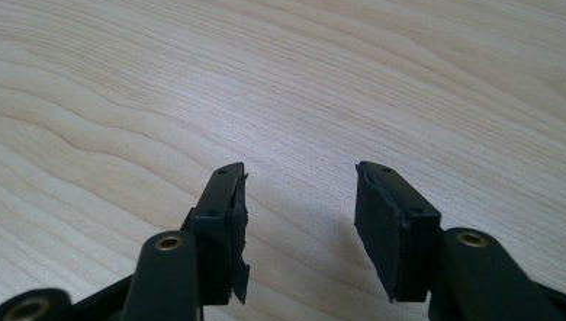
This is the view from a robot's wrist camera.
Find the depth of the spot at (504, 96).
=> The range from the camera to the spot at (504, 96) is 14.3 cm.
The spot at (71, 156) is it farther from camera than the spot at (414, 206)?
=> yes
Please verify whether the lens is less than 7 cm from the spot at (25, 278).
=> no
How far does the spot at (290, 186) lie from the point of view of this shot?
=> The depth of the spot at (290, 186) is 12.9 cm.
Find the depth of the spot at (64, 247).
=> The camera is separated from the spot at (64, 247) by 12.1 cm.
Please report the distance between the lens and the spot at (349, 230).
=> The distance between the lens and the spot at (349, 230) is 12.0 cm.
